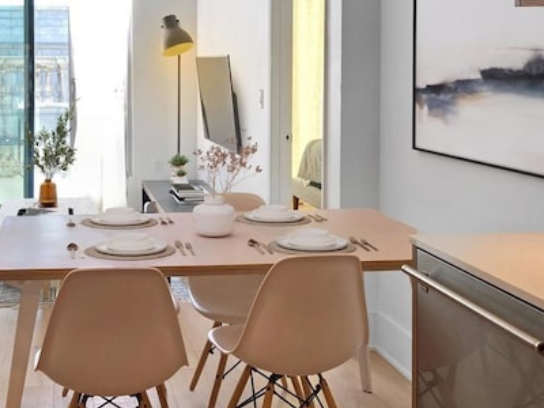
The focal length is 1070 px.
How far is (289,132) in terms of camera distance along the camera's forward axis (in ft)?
20.7

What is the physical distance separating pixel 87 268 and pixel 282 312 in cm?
57

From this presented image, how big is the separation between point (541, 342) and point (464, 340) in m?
0.38

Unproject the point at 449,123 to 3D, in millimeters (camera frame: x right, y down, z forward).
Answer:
(689, -314, 4144)

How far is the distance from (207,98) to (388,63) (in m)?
3.57

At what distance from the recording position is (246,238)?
11.5ft

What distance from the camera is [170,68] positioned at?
9.94 meters

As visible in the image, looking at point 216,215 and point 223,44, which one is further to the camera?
point 223,44

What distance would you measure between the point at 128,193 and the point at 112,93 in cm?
94

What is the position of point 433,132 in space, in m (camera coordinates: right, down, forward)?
(0.65, -0.29, 4.32)

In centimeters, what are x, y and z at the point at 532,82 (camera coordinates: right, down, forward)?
(84, -39, 346)

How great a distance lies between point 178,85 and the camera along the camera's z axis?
9941 mm

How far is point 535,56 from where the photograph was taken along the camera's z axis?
3.44 meters

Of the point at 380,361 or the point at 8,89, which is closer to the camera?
the point at 380,361

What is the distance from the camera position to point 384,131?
4936 mm

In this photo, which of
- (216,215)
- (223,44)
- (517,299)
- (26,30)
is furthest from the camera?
(26,30)

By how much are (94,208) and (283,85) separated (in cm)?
231

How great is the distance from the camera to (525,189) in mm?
3514

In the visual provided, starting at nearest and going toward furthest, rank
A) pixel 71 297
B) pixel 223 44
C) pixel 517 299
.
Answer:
pixel 517 299, pixel 71 297, pixel 223 44

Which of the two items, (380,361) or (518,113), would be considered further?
(380,361)

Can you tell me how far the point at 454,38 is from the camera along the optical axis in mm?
4081

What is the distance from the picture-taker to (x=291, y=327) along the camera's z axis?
3.08 m

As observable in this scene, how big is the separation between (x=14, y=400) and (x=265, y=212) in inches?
46.0
